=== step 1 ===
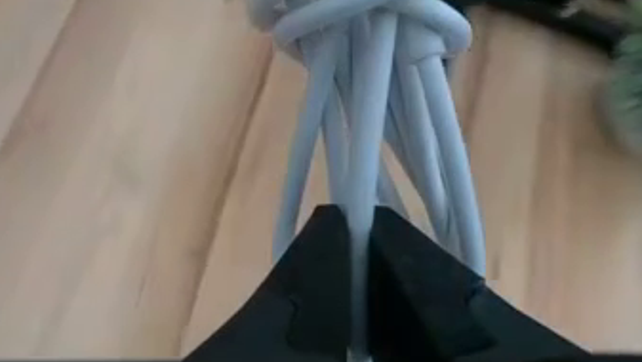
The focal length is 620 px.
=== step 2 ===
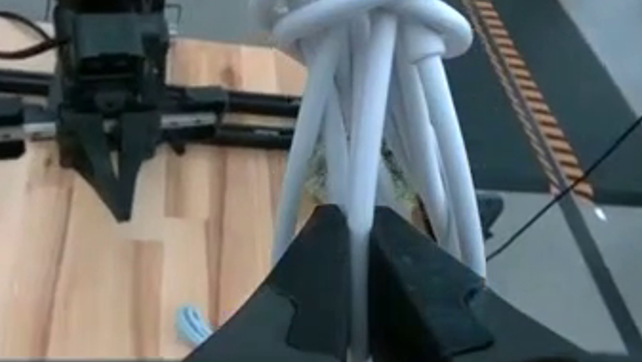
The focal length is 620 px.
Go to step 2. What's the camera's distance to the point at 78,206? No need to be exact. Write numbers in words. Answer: sixty-two centimetres
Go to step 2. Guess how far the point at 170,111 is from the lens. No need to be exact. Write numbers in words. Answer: forty-nine centimetres
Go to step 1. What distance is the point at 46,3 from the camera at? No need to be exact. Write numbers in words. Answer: forty centimetres
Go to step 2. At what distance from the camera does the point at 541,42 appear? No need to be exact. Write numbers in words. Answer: two hundred seventy-eight centimetres
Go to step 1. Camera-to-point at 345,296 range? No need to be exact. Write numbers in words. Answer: eight centimetres
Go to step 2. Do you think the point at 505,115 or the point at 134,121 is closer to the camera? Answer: the point at 134,121
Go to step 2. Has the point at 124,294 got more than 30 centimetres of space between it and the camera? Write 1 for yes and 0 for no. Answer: 1
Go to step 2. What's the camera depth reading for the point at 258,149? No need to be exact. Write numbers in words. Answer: seventy-three centimetres
